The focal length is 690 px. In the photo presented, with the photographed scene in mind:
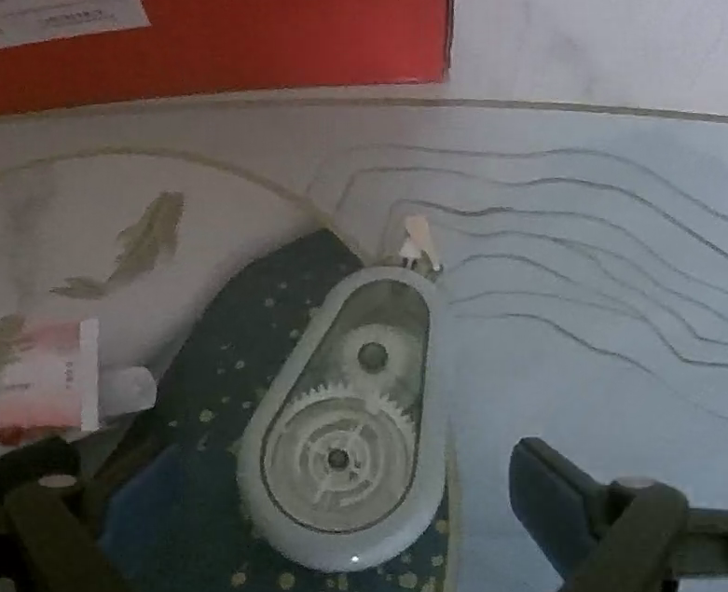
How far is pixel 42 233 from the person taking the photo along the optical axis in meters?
0.223

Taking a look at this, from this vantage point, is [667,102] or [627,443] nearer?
[627,443]

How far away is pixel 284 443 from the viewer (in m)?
0.168

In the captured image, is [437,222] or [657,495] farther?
[437,222]

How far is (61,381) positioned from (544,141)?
0.553ft

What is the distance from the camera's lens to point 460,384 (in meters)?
0.188

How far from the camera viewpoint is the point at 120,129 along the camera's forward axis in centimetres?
24.3

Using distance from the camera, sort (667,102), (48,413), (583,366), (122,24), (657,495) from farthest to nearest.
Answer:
1. (667,102)
2. (122,24)
3. (583,366)
4. (48,413)
5. (657,495)

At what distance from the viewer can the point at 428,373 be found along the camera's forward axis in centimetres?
17.4

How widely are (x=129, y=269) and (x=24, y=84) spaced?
95 mm

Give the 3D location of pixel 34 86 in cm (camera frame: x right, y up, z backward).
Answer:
(-12.6, 8.0, -23.7)

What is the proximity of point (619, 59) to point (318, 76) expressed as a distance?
0.115 m

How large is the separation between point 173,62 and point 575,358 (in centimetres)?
16.6

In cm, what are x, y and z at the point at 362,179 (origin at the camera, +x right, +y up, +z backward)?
(-0.1, 3.8, -22.3)

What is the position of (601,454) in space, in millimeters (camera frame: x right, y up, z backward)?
(64, -42, -175)

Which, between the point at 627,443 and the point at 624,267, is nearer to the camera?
the point at 627,443

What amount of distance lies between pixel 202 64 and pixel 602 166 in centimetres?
14.2

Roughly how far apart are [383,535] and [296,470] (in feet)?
0.087

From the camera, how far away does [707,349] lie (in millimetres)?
186

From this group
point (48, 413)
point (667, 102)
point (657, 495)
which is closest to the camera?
point (657, 495)

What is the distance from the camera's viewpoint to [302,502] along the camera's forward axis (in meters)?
0.160

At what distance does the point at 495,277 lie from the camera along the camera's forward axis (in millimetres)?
203

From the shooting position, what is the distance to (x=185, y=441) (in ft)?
0.606
